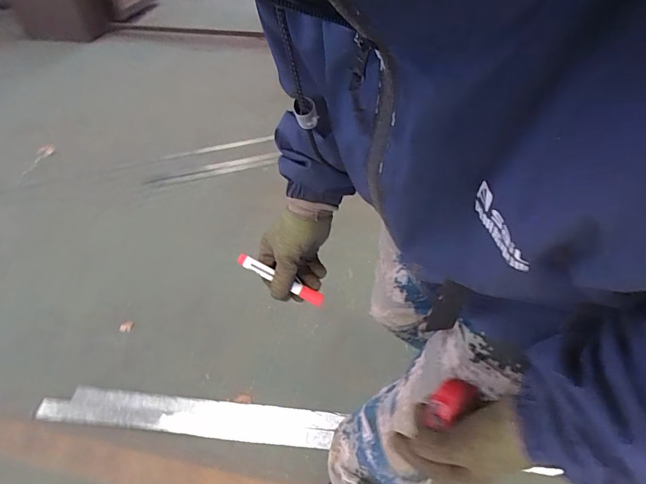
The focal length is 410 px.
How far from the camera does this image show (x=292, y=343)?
1.225 m

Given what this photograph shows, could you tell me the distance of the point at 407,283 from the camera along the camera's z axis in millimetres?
684

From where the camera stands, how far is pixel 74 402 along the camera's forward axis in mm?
1078

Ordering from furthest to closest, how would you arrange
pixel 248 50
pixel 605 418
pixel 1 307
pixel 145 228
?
pixel 248 50, pixel 145 228, pixel 1 307, pixel 605 418

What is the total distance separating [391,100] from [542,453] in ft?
1.105

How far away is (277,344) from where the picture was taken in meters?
1.220

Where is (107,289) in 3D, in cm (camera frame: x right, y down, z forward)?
(-76.4, 16.9, 143.9)

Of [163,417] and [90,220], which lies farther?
[90,220]

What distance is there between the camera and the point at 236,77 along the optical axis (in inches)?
102.03

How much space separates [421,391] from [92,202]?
5.627 ft

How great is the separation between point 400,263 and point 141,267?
3.913ft

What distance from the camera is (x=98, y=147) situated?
2.092 m

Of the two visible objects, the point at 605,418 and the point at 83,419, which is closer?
the point at 605,418

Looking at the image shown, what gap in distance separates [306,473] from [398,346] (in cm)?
40.5

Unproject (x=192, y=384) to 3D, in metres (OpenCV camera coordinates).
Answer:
(-0.361, 0.396, 1.123)

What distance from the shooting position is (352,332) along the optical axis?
4.034 feet

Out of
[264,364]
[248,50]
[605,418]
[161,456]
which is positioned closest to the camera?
[605,418]

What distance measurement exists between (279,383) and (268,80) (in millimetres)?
2096

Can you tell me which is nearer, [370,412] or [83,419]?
[370,412]

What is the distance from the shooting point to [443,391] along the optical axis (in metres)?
0.449

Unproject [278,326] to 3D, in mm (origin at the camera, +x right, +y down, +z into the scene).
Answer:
(-138, 263, 1264)

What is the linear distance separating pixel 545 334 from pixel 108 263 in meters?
1.576

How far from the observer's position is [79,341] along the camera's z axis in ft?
4.111
